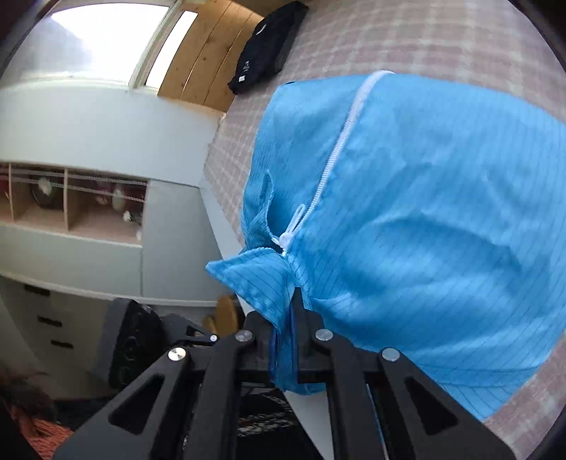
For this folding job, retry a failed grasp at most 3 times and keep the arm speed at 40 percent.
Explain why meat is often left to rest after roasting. Resting lets the juices settle back through the meat, so less is lost when it is carved.
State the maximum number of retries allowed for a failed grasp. 3 retries
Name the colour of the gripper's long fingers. Black
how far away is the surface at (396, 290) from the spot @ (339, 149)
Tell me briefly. Approximately 4.0 inches.
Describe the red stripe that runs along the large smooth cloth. The stripe along the cloth is white, not red.
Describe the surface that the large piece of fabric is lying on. It is lying on a soft-looking cover with a pale checked pattern.
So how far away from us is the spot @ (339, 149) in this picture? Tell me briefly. Close to 5.6 inches.
